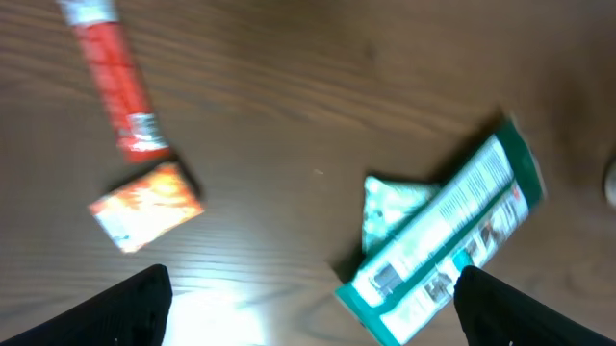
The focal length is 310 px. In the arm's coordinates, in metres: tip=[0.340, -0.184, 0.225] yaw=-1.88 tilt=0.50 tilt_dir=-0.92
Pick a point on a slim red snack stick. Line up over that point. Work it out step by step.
Slim red snack stick: at (90, 13)
Spot straight below the gripper: (240, 193)
Gap right in the image ≈ -0.127 m
Gap up in the image ≈ 0.160 m
Image right, in the arm's axes = (cos(yaw), sin(yaw)) = (cos(-1.88), sin(-1.88)) = (-0.304, -0.953)
Image up, in the arm's axes = (-sin(yaw), cos(yaw)) = (0.953, -0.304)
Move = gap right × image right + gap up × image up = -0.127 × (-0.304, -0.953) + 0.160 × (0.953, -0.304) = (0.191, 0.072) m
New position = tip + move = (0.340, -0.184) + (0.191, 0.072) = (0.531, -0.112) m
Distance to move = √(0.191² + 0.072²) = 0.204 m
Lined up before moving (within 0.02 m)? 0.204 ≥ 0.02, so no
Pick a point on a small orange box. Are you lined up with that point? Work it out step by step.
Small orange box: at (152, 203)
Spot straight below the gripper: (240, 193)
Gap right in the image ≈ -0.078 m
Gap up in the image ≈ -0.003 m
Image right, in the arm's axes = (cos(yaw), sin(yaw)) = (cos(-1.88), sin(-1.88)) = (-0.304, -0.953)
Image up, in the arm's axes = (-sin(yaw), cos(yaw)) = (0.953, -0.304)
Move = gap right × image right + gap up × image up = -0.078 × (-0.304, -0.953) + (-0.003) × (0.953, -0.304) = (0.021, 0.075) m
New position = tip + move = (0.340, -0.184) + (0.021, 0.075) = (0.361, -0.109) m
Distance to move = √(0.021² + 0.075²) = 0.078 m
Lined up (within 0.02 m)? 0.078 ≥ 0.02, so no
